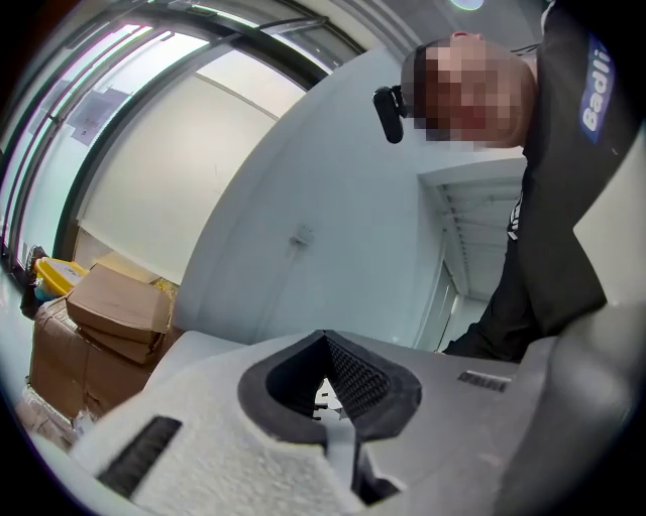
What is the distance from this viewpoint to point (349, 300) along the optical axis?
2.892 feet

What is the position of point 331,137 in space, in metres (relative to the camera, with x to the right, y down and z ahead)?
(0.044, -0.640, 0.695)

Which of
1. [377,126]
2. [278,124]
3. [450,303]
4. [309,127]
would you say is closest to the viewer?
[278,124]

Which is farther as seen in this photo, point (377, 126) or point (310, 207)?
point (377, 126)

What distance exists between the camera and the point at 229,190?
47.6 centimetres

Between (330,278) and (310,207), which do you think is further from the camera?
(330,278)

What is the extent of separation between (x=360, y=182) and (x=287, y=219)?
1.694 feet

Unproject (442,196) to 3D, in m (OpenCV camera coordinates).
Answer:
(1.388, -0.707, 1.441)

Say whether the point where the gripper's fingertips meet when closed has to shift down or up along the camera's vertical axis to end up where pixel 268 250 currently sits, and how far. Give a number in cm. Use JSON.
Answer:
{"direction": "up", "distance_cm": 7.8}

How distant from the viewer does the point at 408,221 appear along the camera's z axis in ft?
3.90

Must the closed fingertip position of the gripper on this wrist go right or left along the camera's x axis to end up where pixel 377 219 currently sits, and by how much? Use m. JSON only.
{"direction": "right", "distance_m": 0.341}

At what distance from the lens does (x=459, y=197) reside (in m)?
1.47

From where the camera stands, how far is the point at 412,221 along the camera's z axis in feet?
4.05

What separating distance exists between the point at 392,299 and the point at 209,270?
1.23m

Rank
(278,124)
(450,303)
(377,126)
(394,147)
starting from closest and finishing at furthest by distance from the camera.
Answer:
(278,124) < (377,126) < (394,147) < (450,303)

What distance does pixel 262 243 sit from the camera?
1.895 feet

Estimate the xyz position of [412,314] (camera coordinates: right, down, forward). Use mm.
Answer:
(975, 645, 1474)

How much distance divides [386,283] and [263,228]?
0.92 meters

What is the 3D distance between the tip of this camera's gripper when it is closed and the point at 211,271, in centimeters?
54.4

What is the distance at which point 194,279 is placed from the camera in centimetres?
43.5

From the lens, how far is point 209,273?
0.47 m

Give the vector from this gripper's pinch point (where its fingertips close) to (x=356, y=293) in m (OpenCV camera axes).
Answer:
(0.197, 0.177, 0.798)

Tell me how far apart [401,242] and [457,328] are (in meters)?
4.89

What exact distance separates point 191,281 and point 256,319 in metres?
0.30

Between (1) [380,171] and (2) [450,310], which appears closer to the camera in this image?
(1) [380,171]

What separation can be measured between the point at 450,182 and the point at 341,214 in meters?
1.28

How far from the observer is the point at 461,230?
1.94 metres
